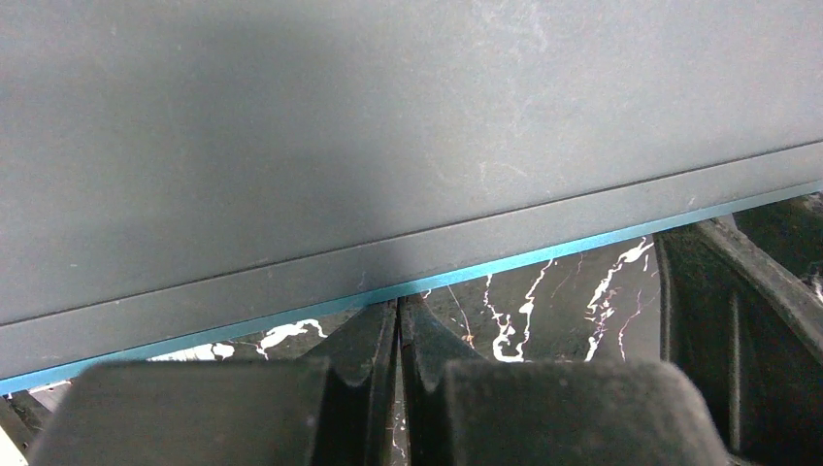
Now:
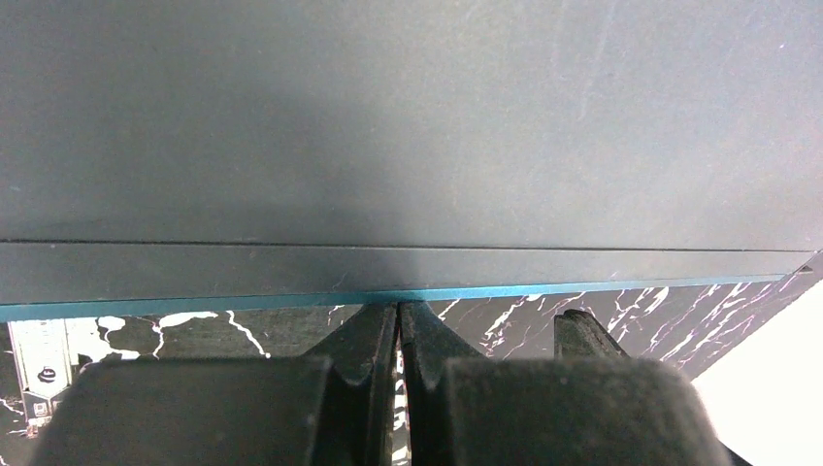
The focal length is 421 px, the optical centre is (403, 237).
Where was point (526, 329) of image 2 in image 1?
[637, 294]
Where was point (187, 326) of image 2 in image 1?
[285, 344]
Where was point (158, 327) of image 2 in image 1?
[261, 349]
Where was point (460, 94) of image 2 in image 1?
[421, 61]
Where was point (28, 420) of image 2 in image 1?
hidden
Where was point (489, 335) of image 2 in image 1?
[593, 308]
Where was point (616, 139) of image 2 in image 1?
[626, 53]
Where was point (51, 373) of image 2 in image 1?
hidden
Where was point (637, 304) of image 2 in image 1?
hidden
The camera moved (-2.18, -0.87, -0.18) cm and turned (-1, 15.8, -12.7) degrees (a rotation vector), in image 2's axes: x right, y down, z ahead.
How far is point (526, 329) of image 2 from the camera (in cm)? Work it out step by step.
In image 1: (637, 294)
Lens distortion: small
With the camera's turn undone = (637, 294) rotated by (1, -15.8, 12.7) degrees = (488, 314)
Shift in x = 488 − 526 = -38 px
Pixels from centre = 488 − 403 = 85 px
Depth = (focal length × move right − pixels from centre × move ahead) / shift = (421 × (-2.18) − 85 × (-0.18)) / (-38) = (-917.78 − (-15.3)) / (-38) = -902.48 / (-38) = 23.7 cm
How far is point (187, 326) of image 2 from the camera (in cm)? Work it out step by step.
In image 1: (285, 344)
Lens distortion: small
With the camera's turn undone = (285, 344) rotated by (1, -15.8, 12.7) degrees = (123, 304)
Shift in x = 123 − 187 = -64 px
Pixels from centre = 123 − 403 = -280 px
Depth = (focal length × move right − pixels from centre × move ahead) / shift = (421 × (-2.18) − (-280) × (-0.18)) / (-64) = (-917.78 − 50.4) / (-64) = -968.18 / (-64) = 15.1 cm
